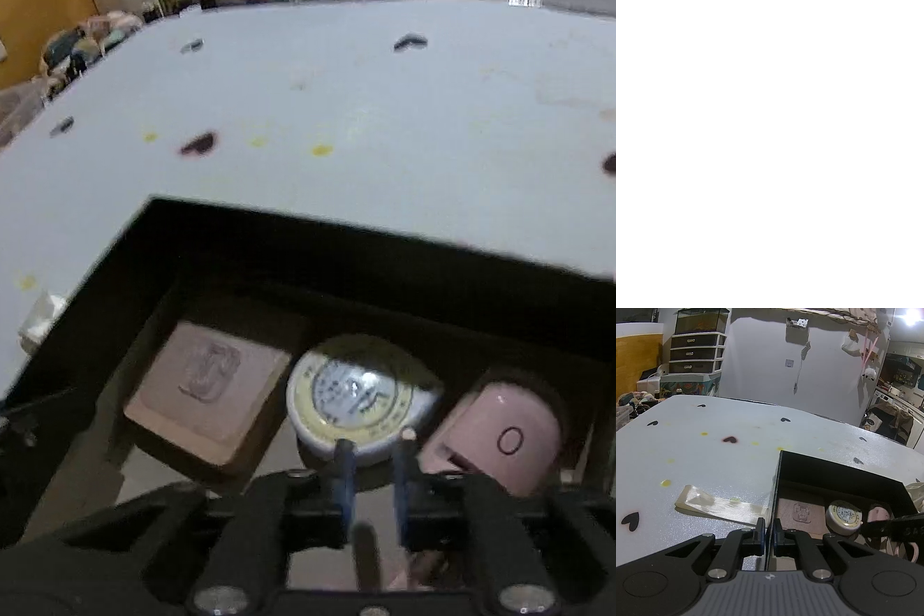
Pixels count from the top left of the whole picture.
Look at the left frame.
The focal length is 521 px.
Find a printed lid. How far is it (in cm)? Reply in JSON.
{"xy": [357, 397], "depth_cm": 19.2}
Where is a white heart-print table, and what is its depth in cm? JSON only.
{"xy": [473, 117], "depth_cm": 32.0}
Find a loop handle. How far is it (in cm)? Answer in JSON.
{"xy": [500, 431], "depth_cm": 17.3}
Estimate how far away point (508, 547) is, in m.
0.067
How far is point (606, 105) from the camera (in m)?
0.313
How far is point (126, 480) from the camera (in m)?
0.202
